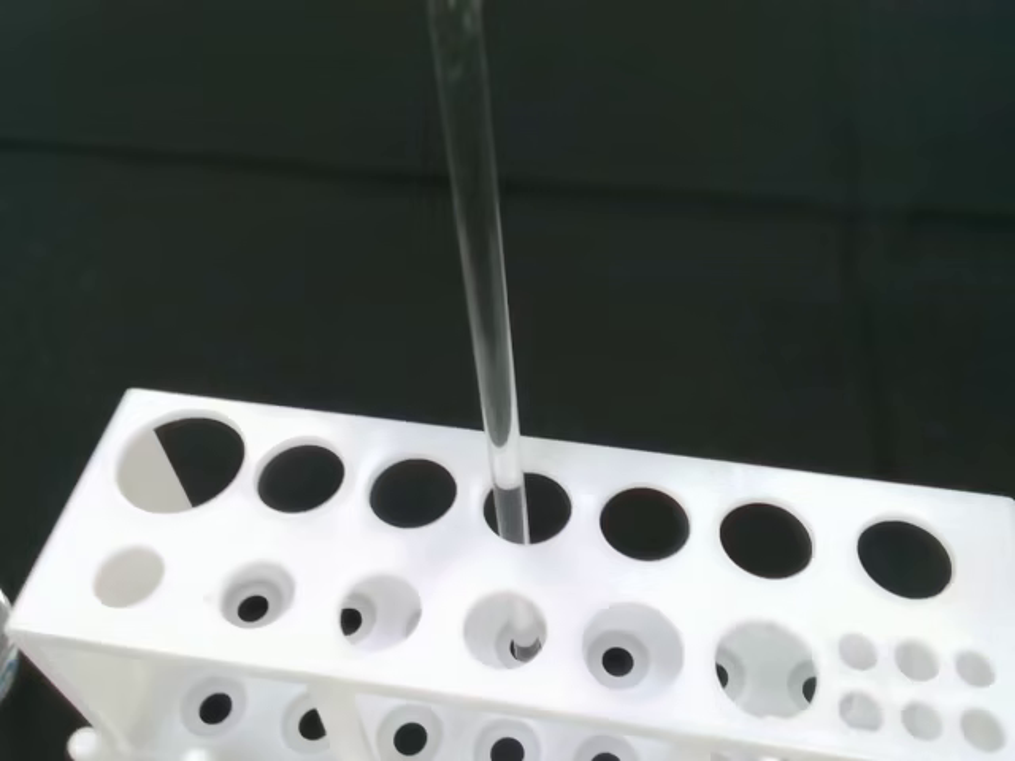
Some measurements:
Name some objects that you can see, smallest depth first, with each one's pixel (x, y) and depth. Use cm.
- clear glass rod: [455, 26]; 14.9 cm
- white plastic test tube rack: [219, 581]; 22.3 cm

